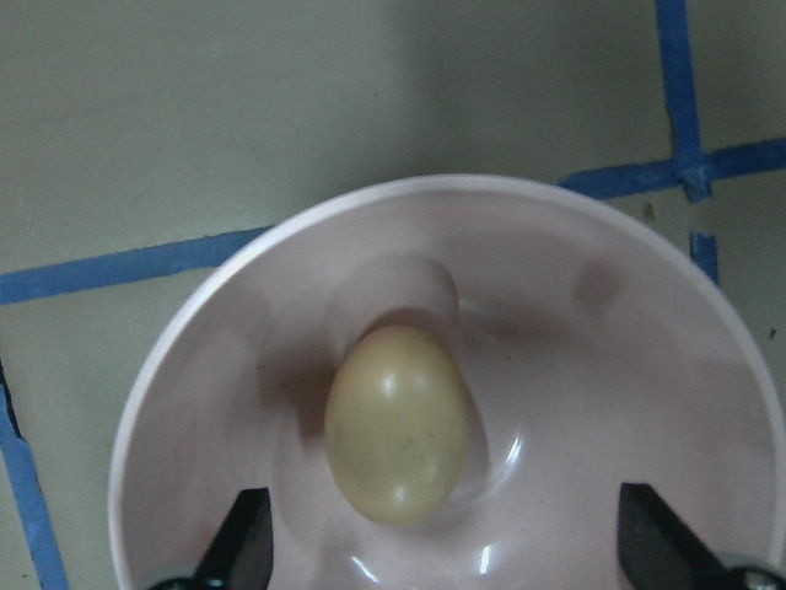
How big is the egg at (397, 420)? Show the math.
Actual size: about 5.6 cm
Endpoints: (391, 524), (403, 325)
Apparent size = sqrt((403 - 391)^2 + (524 - 325)^2) = 199 px
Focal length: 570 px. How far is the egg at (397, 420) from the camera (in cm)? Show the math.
Depth = focal length * actual size / apparent size = 570 * 5.6 / 199 = 16.0 cm
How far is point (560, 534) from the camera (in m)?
0.176
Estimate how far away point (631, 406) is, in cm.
15.6
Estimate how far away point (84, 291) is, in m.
0.183
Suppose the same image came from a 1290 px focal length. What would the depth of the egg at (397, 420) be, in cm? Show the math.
Depth = focal length * actual size / apparent size = 1290 * 5.6 / 199 = 36.3 cm
